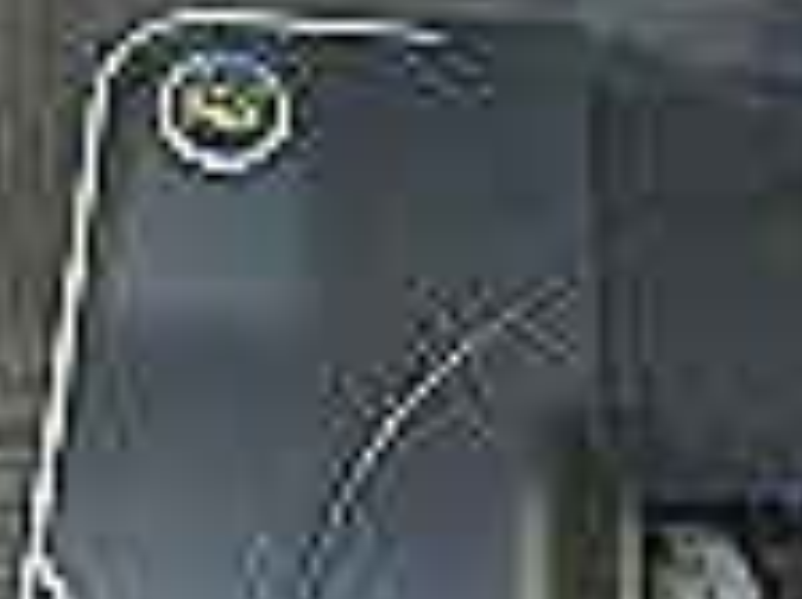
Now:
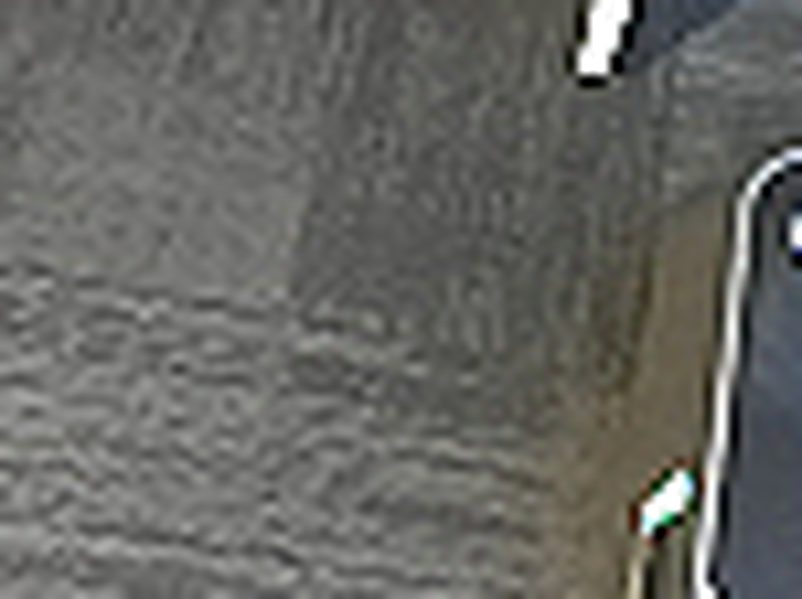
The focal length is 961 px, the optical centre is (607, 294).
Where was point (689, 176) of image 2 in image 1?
hidden
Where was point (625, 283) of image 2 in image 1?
hidden
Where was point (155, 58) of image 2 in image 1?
out of view
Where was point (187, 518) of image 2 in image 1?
out of view
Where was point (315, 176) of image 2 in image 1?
out of view
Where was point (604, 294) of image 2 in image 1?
hidden
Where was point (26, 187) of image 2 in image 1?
out of view
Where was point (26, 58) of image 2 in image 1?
out of view
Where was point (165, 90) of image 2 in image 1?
out of view
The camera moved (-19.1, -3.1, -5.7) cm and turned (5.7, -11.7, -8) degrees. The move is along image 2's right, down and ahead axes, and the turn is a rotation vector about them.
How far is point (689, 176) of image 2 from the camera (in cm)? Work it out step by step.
Same point in image 1: hidden, so can't triangulate
Depth by eye ≈ 79.4 cm
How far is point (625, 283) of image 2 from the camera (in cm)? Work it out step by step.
Same point in image 1: hidden, so can't triangulate
Depth by eye ≈ 76.3 cm
